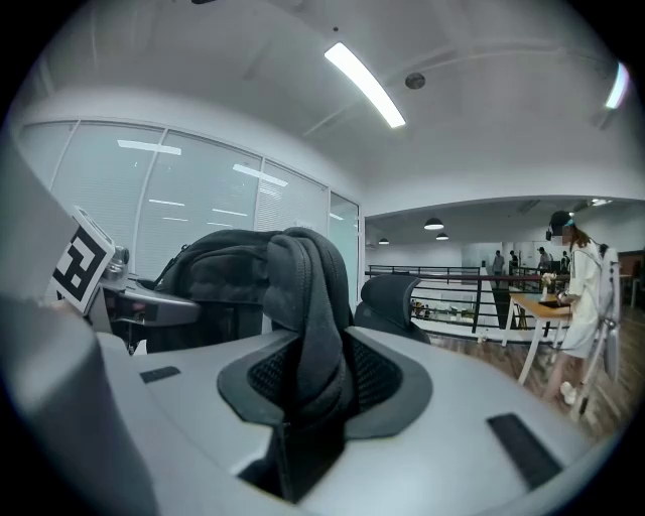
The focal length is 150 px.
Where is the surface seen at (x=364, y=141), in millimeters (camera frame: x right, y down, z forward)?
(716, -2165, 2459)

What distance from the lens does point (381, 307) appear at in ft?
1.924

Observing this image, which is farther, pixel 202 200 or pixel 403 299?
pixel 202 200

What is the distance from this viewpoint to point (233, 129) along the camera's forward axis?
1.211m

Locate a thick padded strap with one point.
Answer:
[308,333]

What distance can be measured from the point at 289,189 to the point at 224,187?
30.46 inches

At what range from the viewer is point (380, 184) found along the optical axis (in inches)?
106.35

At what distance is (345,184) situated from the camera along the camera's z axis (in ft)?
8.337

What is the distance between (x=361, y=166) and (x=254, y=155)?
2259mm

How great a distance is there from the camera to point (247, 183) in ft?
4.574

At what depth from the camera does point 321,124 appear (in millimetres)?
1606

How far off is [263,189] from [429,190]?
2451 mm

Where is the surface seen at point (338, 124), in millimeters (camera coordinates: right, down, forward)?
(161, -1852, 1759)

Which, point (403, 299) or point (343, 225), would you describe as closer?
point (403, 299)

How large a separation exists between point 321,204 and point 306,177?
1.418 feet

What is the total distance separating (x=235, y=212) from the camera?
4.349 ft

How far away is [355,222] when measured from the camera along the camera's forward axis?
2878 millimetres

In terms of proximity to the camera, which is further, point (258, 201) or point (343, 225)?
point (343, 225)

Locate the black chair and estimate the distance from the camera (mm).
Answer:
(390, 302), 535 mm
